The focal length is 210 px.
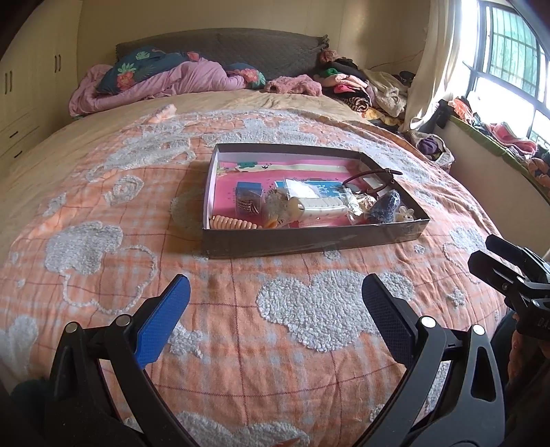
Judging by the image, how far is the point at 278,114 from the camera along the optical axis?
714 mm

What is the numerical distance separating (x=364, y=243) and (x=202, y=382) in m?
0.23

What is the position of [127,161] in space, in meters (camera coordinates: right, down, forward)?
(-0.311, -0.123, 0.360)

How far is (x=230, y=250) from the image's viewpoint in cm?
20.8

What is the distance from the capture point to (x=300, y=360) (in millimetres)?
147

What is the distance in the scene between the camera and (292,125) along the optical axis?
621mm

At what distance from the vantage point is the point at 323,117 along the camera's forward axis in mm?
716

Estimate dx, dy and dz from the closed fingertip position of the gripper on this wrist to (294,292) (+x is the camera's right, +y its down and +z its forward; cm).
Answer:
(2.0, 3.6, 6.6)

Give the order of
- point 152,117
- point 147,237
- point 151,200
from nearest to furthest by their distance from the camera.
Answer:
point 147,237, point 151,200, point 152,117

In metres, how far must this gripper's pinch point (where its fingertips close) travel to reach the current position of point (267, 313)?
0.07

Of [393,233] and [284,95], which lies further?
[284,95]

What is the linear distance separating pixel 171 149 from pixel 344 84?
155.1 centimetres

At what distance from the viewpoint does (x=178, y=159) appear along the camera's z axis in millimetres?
371

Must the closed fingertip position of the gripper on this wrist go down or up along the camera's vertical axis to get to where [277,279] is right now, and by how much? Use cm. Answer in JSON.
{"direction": "down", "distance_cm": 2.4}

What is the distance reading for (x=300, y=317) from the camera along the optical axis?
0.584 feet

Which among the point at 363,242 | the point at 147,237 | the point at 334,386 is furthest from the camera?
the point at 363,242

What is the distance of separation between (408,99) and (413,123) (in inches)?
9.18

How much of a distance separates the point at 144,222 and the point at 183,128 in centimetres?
39.5

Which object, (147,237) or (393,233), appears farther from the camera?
(393,233)

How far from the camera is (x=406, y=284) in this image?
8.47 inches

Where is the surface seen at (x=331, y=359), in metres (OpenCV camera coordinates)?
(0.049, 0.120, 0.148)

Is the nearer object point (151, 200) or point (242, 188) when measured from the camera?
point (242, 188)

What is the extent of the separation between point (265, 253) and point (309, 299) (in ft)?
0.22

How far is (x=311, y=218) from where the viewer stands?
232mm

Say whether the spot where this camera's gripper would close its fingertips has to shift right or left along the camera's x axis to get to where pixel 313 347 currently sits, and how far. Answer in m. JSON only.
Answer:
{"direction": "right", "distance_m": 0.034}

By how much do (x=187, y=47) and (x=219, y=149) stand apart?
6.261 ft

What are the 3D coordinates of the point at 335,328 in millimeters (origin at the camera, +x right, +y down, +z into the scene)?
(56, 101, 171)
